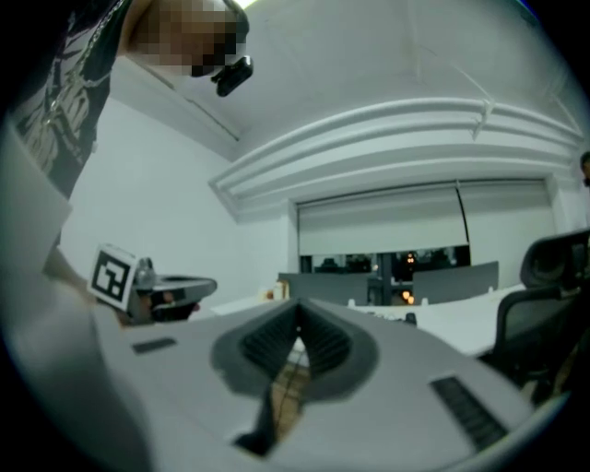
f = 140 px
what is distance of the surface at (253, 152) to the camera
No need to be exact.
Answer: 1.09 metres
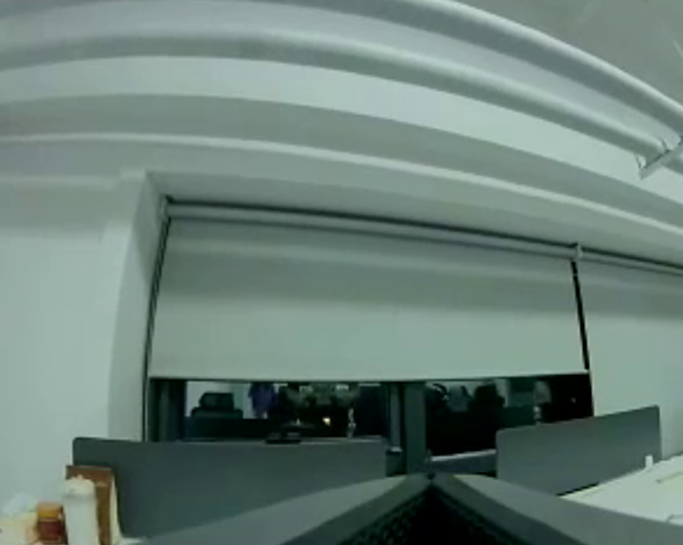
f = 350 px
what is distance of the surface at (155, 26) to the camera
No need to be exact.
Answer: 0.86 metres
